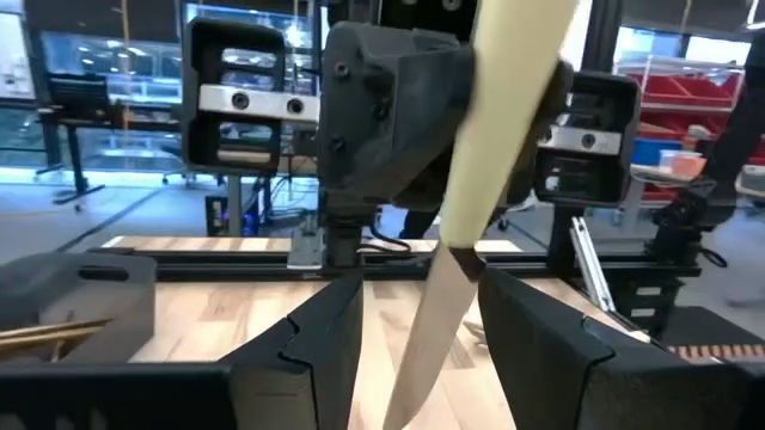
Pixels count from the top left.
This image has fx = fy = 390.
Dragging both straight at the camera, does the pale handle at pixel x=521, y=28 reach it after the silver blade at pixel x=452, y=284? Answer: no
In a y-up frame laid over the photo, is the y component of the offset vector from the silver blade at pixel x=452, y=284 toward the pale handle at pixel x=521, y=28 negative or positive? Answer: positive
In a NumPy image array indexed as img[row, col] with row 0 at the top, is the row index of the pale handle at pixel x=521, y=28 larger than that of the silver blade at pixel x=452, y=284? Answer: no
